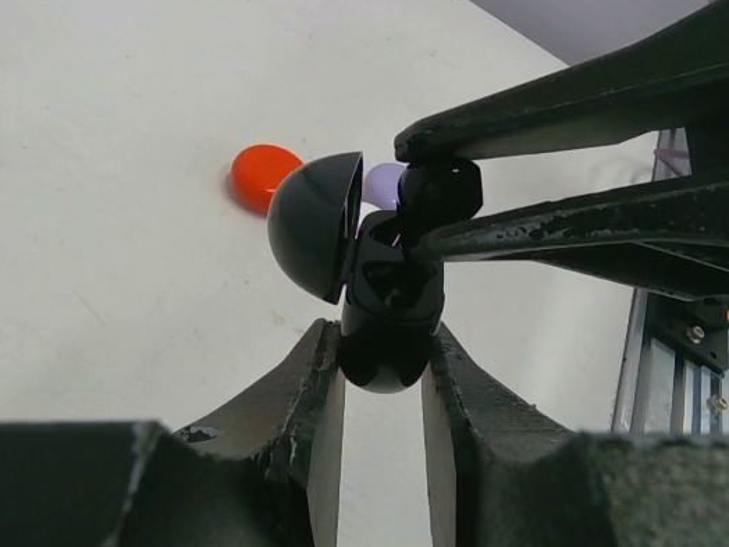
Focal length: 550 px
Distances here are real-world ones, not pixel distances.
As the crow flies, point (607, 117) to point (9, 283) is 26.4 centimeters.
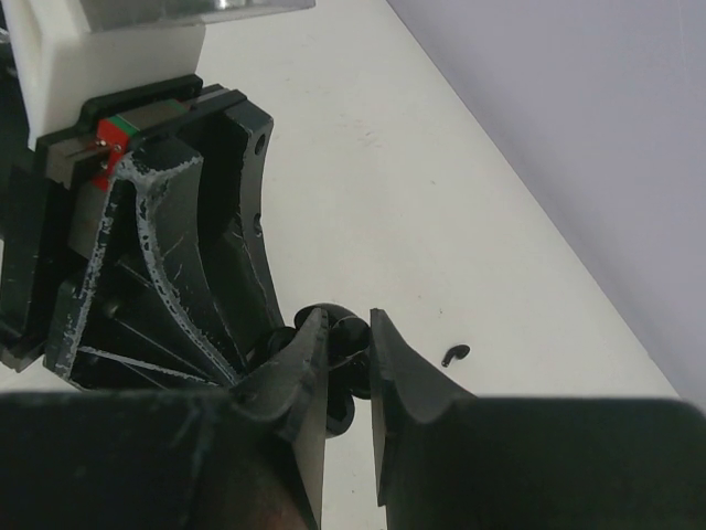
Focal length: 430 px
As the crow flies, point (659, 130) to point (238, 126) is 56.2 centimeters.
